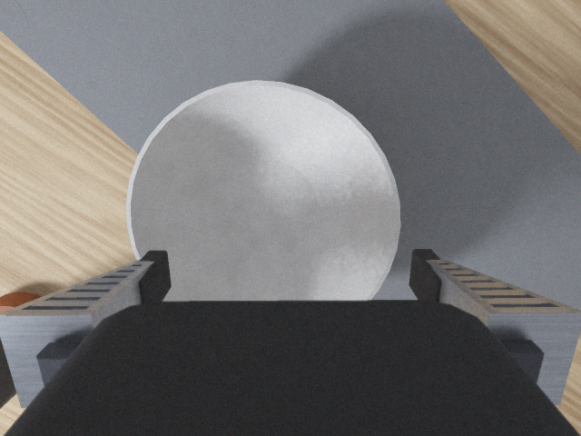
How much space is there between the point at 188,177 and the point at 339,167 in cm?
11.6

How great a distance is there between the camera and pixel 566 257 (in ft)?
1.01

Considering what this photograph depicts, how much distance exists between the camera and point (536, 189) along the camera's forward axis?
0.29 meters

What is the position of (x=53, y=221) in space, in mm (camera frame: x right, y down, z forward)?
(-205, 3, 325)

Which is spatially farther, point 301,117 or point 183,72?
point 183,72

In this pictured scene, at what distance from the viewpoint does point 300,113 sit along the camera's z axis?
259 mm

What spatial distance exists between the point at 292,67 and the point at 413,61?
89mm

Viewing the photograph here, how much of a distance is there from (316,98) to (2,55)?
253 mm

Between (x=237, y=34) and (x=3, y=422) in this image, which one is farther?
(x=3, y=422)

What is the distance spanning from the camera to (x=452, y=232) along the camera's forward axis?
0.31m

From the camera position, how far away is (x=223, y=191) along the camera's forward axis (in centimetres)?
30.4

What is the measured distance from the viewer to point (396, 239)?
25.2cm

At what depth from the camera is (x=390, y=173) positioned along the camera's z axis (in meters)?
0.24

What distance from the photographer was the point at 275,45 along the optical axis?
0.28 metres

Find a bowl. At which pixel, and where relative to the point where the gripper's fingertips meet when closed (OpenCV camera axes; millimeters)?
(265, 198), offset (-20, -35, 159)

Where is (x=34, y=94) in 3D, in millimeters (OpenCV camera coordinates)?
(-203, -98, 298)

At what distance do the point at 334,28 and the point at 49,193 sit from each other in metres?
0.27

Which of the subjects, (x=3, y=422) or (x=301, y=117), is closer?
(x=301, y=117)
